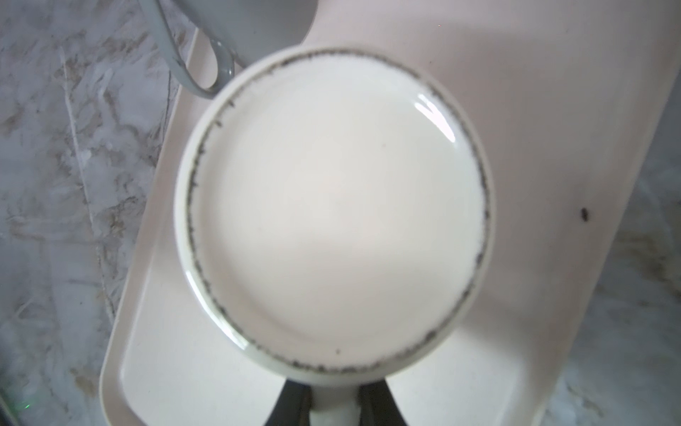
The spot at pixel (552,385) has a depth from the camera of 4.5 inches.
The spot at pixel (558,137) has a depth from the camera of 4.6 inches.
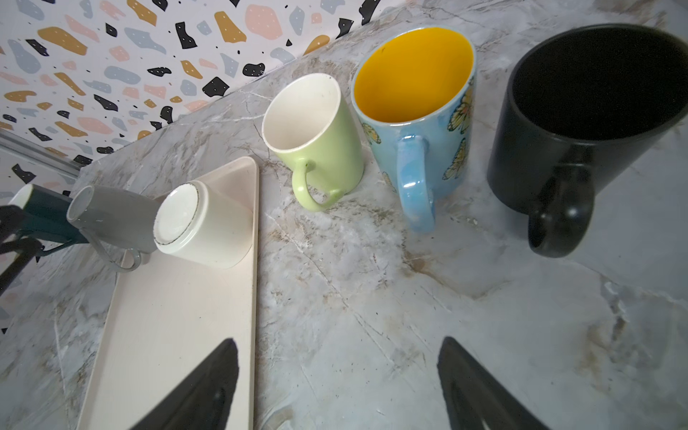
The spot at pixel (148,301) has a depth from the camera of 13.9 inches.
The spot at pixel (478,146) has a depth from the camera of 9.7 inches.
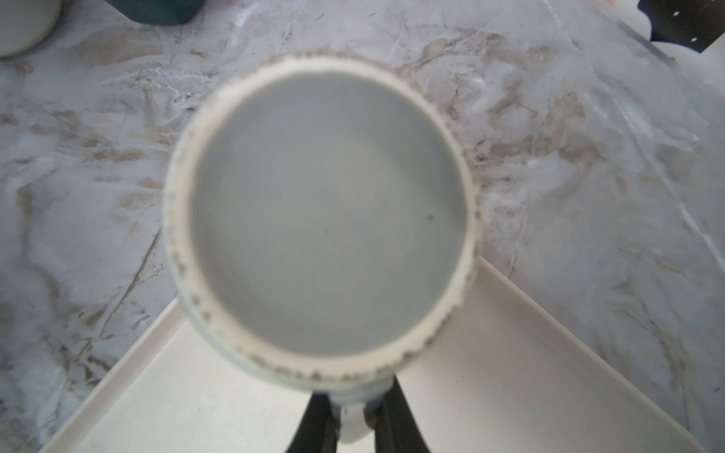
The spot at pixel (91,428) has a depth from the camera of 5.2 inches.
The spot at pixel (517,37) has a depth from the camera of 7.0 inches.
